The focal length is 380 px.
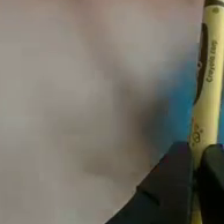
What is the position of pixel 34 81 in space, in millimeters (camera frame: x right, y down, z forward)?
(-53, -21, 270)

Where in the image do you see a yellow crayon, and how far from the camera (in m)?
[205,68], 0.103 m

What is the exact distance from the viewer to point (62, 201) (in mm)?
264

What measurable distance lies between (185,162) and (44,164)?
7.36 inches

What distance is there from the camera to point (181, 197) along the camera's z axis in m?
0.071

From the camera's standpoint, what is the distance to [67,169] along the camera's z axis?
0.881 feet

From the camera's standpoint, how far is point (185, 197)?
71 millimetres

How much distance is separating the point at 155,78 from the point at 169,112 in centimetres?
3.1

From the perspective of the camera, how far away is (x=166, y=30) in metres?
0.316

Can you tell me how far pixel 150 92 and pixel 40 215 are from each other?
122 mm

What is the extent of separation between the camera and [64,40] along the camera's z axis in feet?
0.926

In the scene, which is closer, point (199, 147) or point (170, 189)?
point (170, 189)

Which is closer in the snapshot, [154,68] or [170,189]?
[170,189]

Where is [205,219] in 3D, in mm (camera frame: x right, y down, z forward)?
(23, 27, 92)

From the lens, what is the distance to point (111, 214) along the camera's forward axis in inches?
10.81

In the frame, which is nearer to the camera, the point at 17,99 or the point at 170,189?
the point at 170,189

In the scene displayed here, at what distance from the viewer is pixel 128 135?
0.289m

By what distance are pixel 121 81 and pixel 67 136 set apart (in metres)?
0.060
